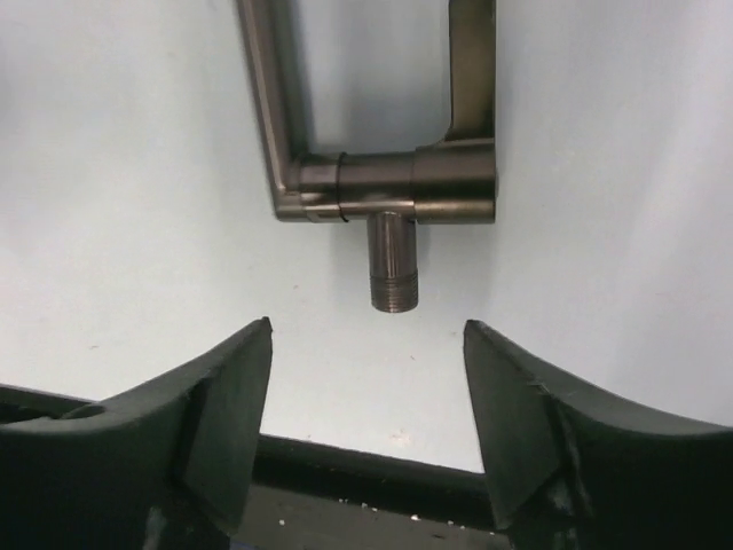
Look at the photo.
<question>Of the spot at <288, 73> and the spot at <214, 162>, is the latter farther from the camera? Reply YES or NO.</question>
<answer>YES</answer>
<question>If you stretched a string from the spot at <288, 73> straight to the spot at <214, 162>, how long would it be (cm)?</question>
<answer>6 cm</answer>
<question>In the actual world, the spot at <351, 342> is how far from the spot at <103, 99> (cm)?</question>
<answer>16 cm</answer>
<question>Camera-to-spot at <156, 186> range (cm)?</question>
<answer>21 cm</answer>
<question>Check whether the distance from the camera to the spot at <351, 342> is below 43 cm. Reply YES or NO.</question>
<answer>YES</answer>
<question>Please tell me the depth of the spot at <103, 99> as seen from the camera. Answer in cm.</question>
<answer>20 cm</answer>
<question>Please tell me the depth of the spot at <432, 473> as seen from the camera. Answer in cm.</question>
<answer>26 cm</answer>
